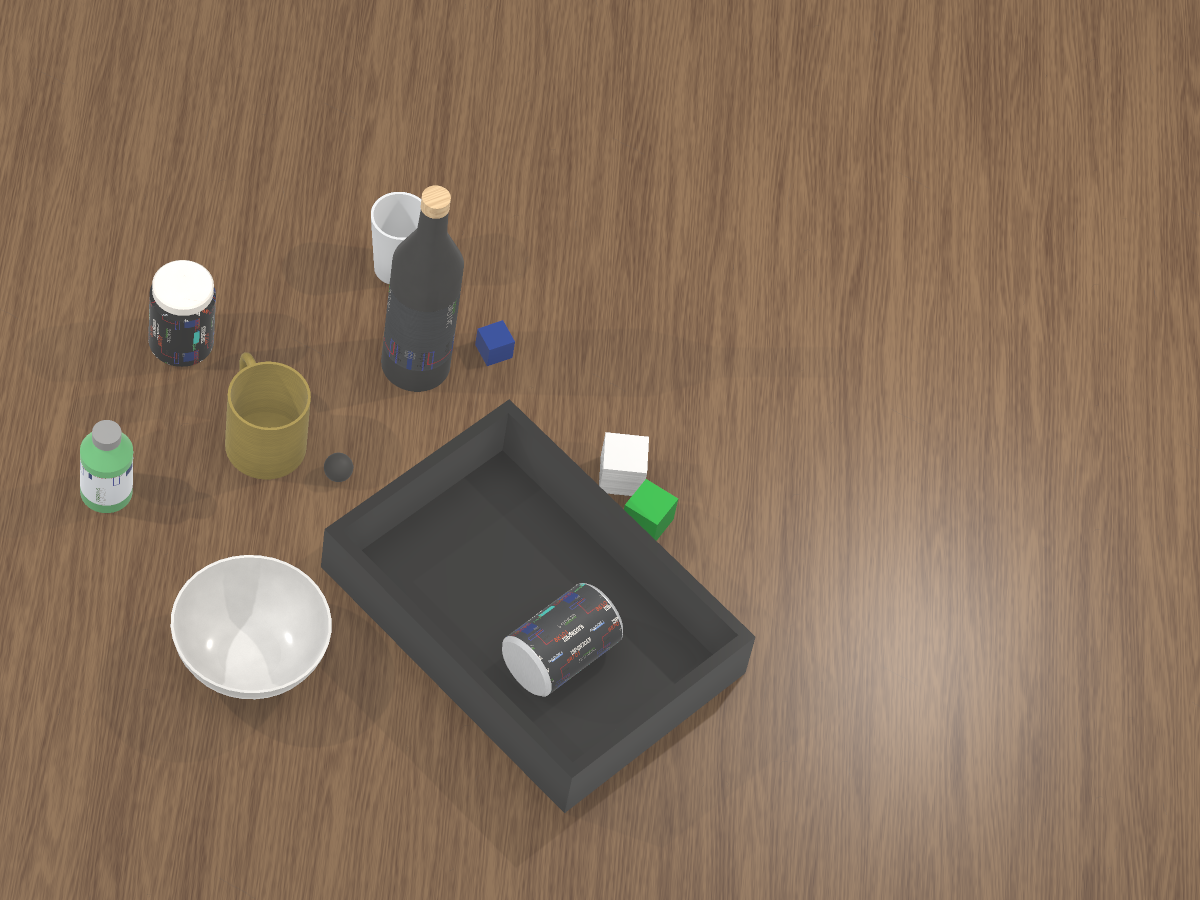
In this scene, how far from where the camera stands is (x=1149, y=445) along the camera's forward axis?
426.3cm

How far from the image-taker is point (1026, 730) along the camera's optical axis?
159.18 inches

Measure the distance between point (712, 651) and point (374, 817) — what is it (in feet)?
1.338

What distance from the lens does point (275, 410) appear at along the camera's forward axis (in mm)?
4150

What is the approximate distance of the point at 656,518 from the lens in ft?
13.414

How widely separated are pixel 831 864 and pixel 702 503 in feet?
1.466

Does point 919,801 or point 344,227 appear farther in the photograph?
point 344,227

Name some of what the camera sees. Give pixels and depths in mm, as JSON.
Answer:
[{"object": "can", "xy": [562, 639], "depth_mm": 3954}]

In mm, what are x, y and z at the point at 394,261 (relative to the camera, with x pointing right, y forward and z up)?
(-216, 4052, 198)

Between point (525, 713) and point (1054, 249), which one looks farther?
point (1054, 249)

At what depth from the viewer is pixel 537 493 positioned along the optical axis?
4.135 meters

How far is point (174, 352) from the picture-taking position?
163.37 inches

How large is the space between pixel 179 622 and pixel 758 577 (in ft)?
2.043

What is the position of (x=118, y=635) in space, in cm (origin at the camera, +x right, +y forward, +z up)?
(-49.8, 398.6, -19.2)

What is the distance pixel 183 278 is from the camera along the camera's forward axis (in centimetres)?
410.8

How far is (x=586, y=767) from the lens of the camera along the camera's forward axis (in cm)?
387.6

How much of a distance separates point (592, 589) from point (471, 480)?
22.4cm
